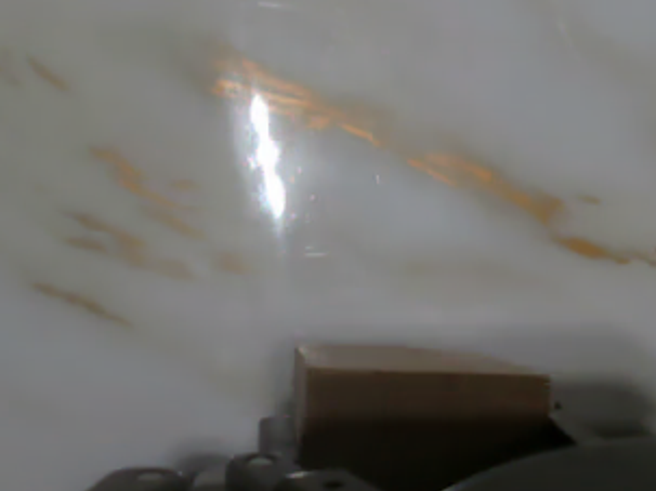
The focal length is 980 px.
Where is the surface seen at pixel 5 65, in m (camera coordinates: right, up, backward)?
(-0.088, 0.049, -0.261)

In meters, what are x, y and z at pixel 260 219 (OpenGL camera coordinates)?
(-0.018, 0.007, -0.261)

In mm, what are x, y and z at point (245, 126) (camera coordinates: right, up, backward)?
(-22, 32, -262)

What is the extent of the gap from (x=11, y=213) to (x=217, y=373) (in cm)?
7.1

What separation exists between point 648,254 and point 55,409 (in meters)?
0.161

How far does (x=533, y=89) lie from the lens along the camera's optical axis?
26.3 centimetres

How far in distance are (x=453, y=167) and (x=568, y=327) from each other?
5.1cm

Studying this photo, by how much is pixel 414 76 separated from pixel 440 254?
0.157ft

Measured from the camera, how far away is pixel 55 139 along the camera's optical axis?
0.854 ft

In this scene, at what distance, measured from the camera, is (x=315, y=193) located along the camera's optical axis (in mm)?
262

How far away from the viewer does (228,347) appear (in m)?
0.260

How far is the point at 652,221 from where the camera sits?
0.263 meters

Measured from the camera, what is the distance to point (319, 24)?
0.862ft

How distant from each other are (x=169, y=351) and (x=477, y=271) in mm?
84

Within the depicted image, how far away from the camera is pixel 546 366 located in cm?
26.2

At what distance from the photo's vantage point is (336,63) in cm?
26.3

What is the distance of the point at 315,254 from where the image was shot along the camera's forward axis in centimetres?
26.1

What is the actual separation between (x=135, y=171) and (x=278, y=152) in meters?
0.039
